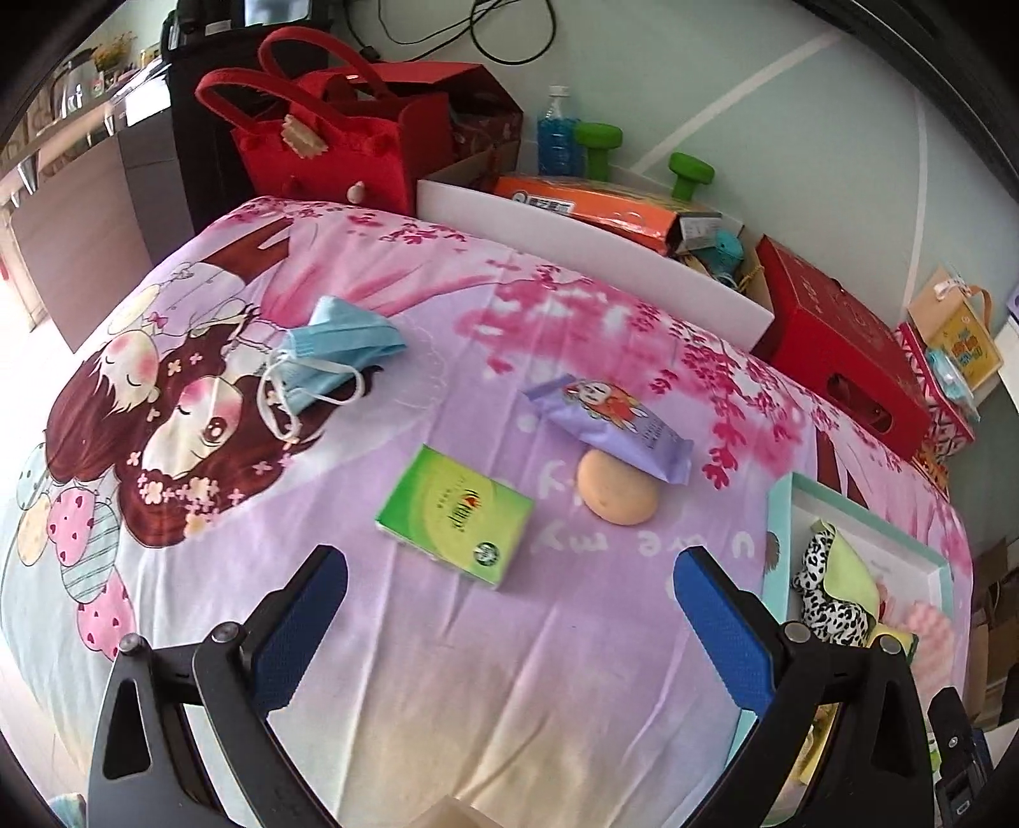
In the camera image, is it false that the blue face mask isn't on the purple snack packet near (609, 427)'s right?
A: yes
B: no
B
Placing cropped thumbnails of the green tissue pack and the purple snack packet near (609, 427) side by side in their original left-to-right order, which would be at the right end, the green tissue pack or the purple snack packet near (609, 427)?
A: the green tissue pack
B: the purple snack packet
B
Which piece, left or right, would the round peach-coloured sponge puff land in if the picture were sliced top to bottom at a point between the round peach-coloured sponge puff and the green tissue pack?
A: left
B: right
B
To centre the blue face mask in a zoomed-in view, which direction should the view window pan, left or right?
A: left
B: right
A
